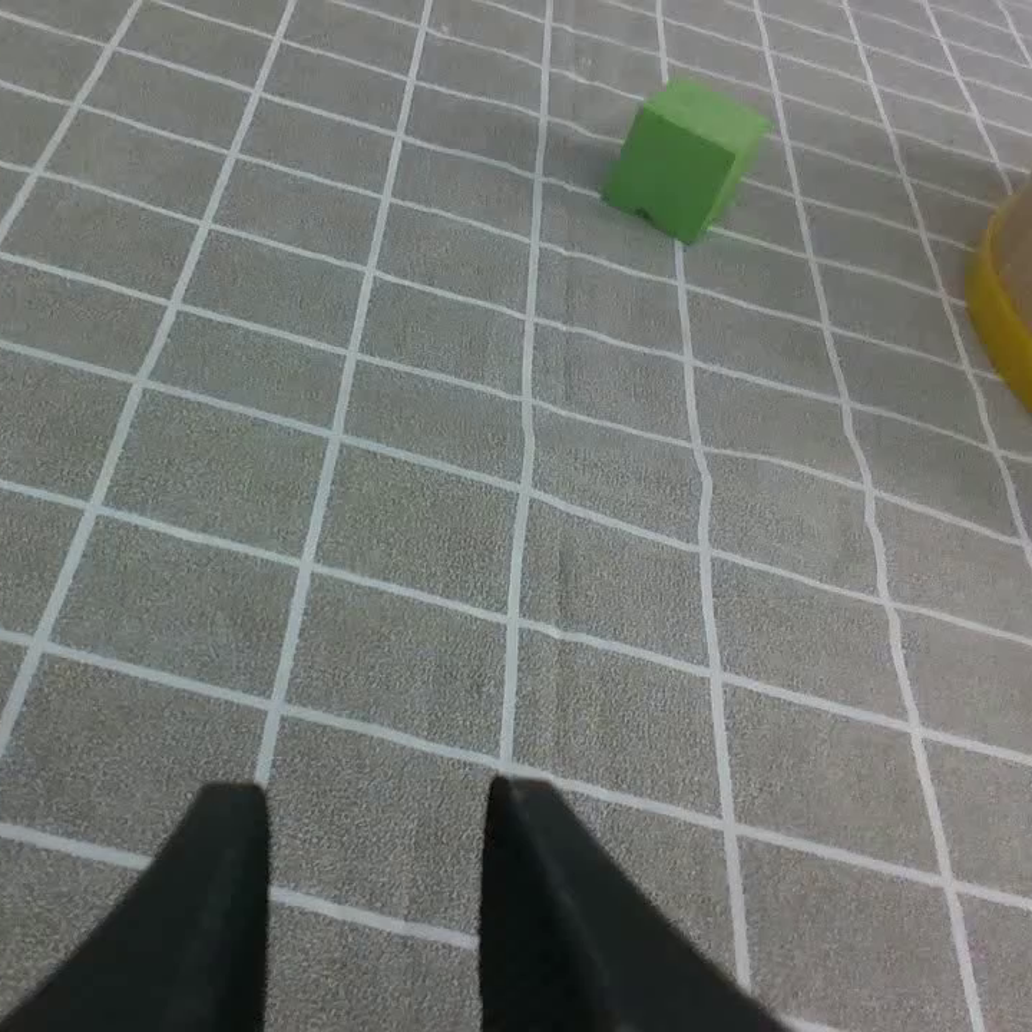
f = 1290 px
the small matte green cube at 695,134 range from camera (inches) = 15.8
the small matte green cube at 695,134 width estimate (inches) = 1.5
